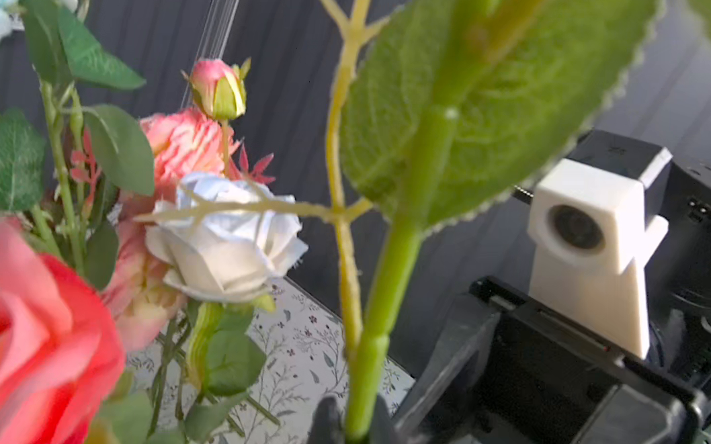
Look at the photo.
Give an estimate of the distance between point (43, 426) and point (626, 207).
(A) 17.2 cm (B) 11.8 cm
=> A
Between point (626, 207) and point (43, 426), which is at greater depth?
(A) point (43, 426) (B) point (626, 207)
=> B
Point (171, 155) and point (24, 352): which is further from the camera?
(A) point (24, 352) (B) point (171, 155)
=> B
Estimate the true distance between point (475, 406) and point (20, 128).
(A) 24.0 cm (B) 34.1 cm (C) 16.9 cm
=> A
